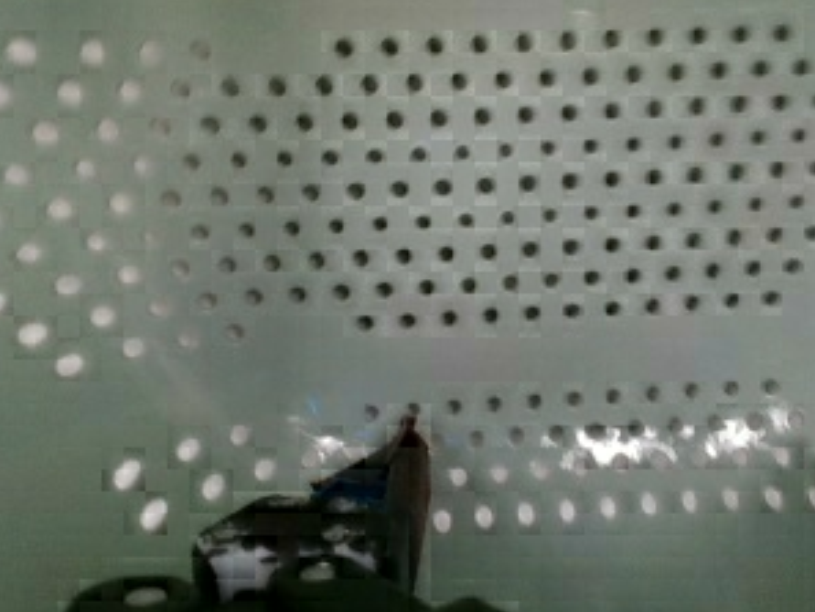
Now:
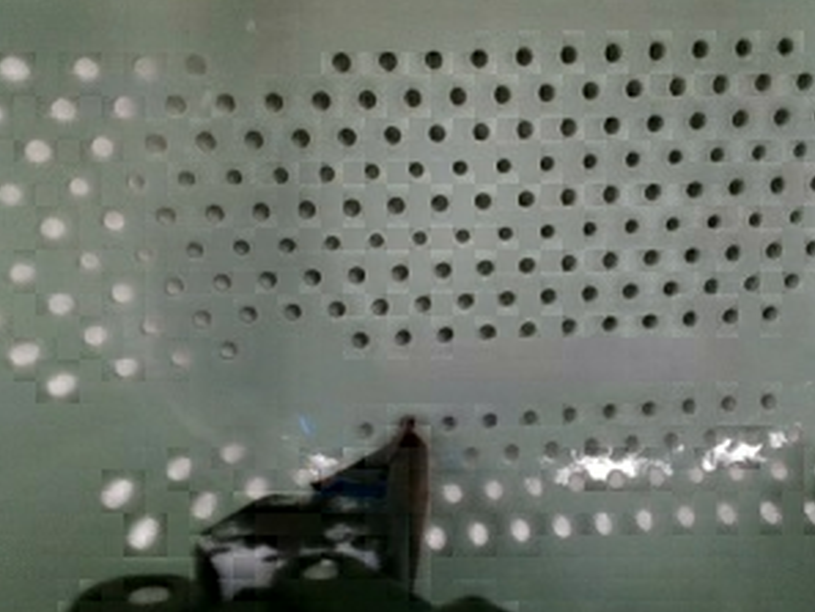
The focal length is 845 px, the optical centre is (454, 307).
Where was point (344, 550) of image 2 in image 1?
on the gripper
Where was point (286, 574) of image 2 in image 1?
on the gripper
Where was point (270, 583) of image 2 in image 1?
on the gripper
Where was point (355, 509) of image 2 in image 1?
on the gripper
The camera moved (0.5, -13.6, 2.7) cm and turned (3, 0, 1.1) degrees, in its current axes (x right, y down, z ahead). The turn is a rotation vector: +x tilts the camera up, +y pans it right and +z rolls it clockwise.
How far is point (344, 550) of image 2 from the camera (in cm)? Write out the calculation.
Match in image 1: it moves with the camera, so can't triangulate
Depth ≈ 10.7 cm
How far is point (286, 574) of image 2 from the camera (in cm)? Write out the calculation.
Match in image 1: it moves with the camera, so can't triangulate
Depth ≈ 10.5 cm
